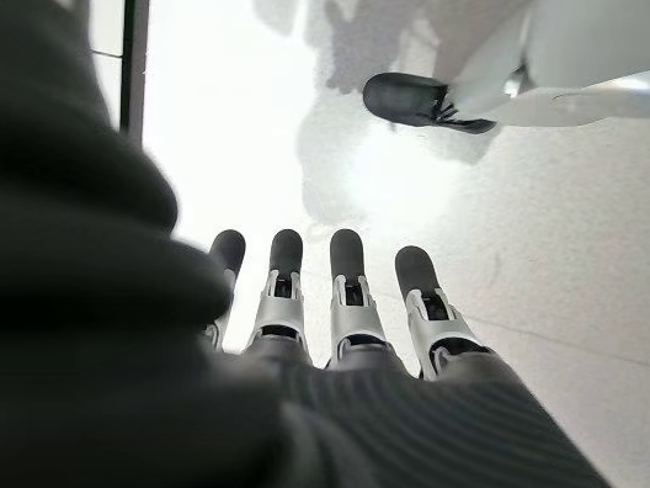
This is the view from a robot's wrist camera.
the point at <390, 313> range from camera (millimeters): 526
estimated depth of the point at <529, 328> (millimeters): 523
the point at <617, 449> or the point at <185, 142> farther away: point at <617, 449>
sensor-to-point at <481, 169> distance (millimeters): 474
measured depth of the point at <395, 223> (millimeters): 495
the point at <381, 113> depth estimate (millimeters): 454
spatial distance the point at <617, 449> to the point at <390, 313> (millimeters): 373
